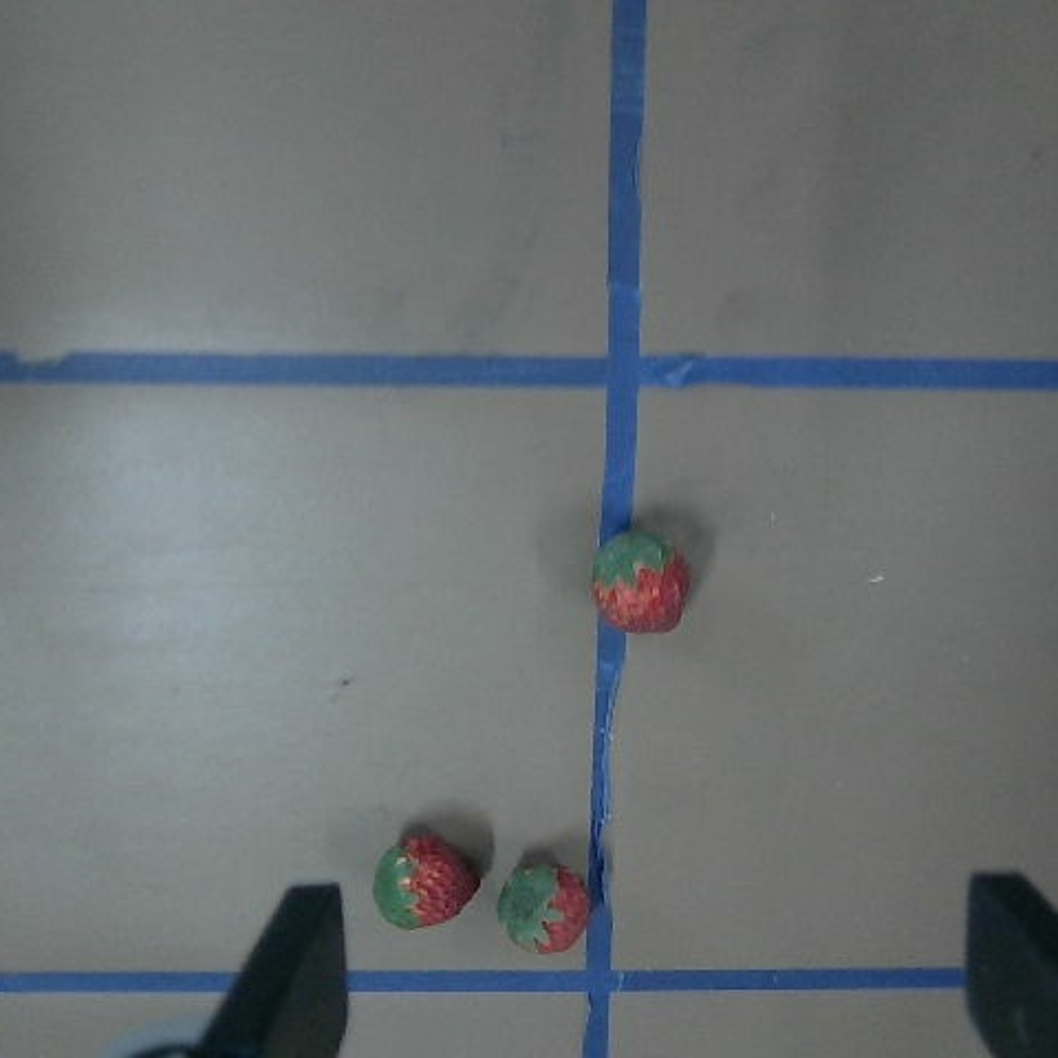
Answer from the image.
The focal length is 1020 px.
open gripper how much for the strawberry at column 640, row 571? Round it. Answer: 3 centimetres
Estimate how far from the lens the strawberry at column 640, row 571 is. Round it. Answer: 32 centimetres
